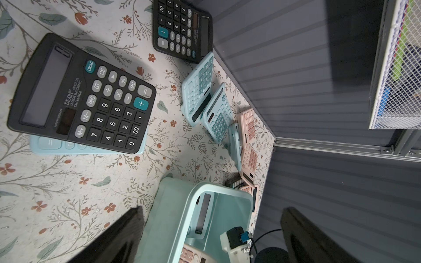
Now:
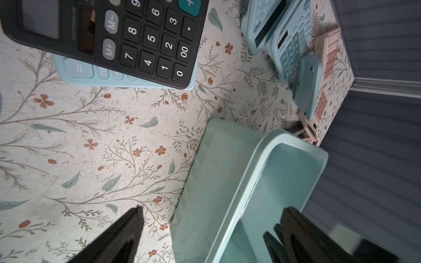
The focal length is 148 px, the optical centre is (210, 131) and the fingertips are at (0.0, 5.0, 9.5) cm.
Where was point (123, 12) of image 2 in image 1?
[95, 110]
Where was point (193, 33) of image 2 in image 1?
[143, 119]
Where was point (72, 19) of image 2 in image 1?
[58, 115]
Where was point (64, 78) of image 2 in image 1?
[33, 150]
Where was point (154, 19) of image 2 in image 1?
[116, 113]
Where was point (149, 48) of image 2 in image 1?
[110, 129]
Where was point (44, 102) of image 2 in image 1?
[7, 169]
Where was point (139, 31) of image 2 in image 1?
[105, 120]
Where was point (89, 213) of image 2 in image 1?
out of view
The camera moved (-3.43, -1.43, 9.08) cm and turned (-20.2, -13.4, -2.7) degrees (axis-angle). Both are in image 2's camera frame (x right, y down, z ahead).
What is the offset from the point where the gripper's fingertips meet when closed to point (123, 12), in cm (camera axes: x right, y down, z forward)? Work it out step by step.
Same point in image 1: (95, 110)
Lens distortion: small, but non-square pixels can throw off triangulation
Depth by eye ≈ 13.1 cm
Right of the camera ≈ -7.7 cm
Down from the camera ≈ -9.9 cm
From the fingertips = (right, down, depth) − fingertips = (-7.7, -9.9, 13.1) − (0.0, 5.0, 9.5) = (-7.7, -14.9, 3.6) cm
Between the fingers? no
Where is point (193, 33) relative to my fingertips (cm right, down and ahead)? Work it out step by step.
Same point in image 1: (143, 119)
Lens distortion: small, but non-square pixels can throw off triangulation
Depth by eye ≈ 15.9 cm
Right of the camera ≈ -1.8 cm
Down from the camera ≈ -9.8 cm
From the fingertips = (right, down, depth) − fingertips = (-1.8, -9.8, 15.9) − (0.0, 5.0, 9.5) = (-1.8, -14.8, 6.4) cm
Between the fingers? no
